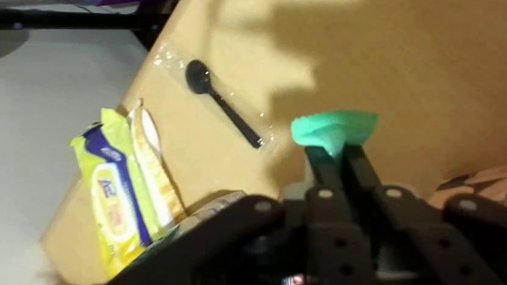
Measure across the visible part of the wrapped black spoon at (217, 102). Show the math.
Real size ≈ 12.7 cm
Edges: (188, 64), (248, 143)
Apparent size = √((248 - 188)² + (143 - 64)²) = 99 px
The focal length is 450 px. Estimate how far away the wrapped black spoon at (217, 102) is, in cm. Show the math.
Distance = focal length · real size / apparent size = 450 · 12.7 / 99 = 57.7 cm
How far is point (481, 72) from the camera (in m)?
0.388
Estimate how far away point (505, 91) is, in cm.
38.1
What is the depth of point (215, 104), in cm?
55.6
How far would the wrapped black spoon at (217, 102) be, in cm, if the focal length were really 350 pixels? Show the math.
Distance = focal length · real size / apparent size = 350 · 12.7 / 99 = 44.9 cm
